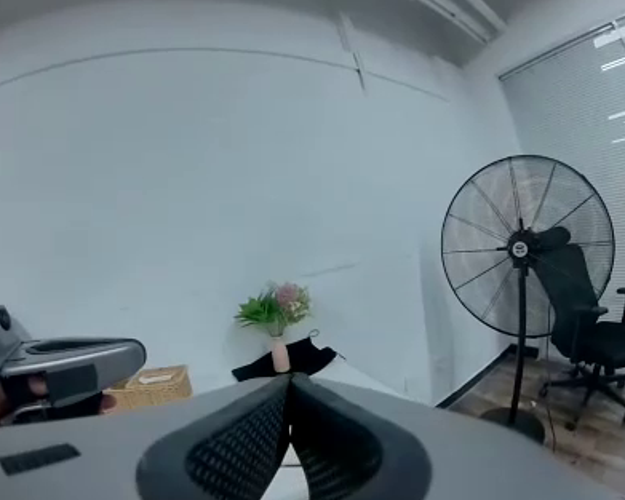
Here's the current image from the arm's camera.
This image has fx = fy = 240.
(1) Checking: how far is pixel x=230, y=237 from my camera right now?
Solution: 860 mm
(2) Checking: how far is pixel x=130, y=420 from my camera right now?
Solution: 57 mm
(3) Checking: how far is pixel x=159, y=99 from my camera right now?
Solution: 761 mm
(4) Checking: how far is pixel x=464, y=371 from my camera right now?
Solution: 1445 mm
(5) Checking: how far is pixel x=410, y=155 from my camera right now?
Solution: 1319 mm
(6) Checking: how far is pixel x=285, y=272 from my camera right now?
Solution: 942 mm
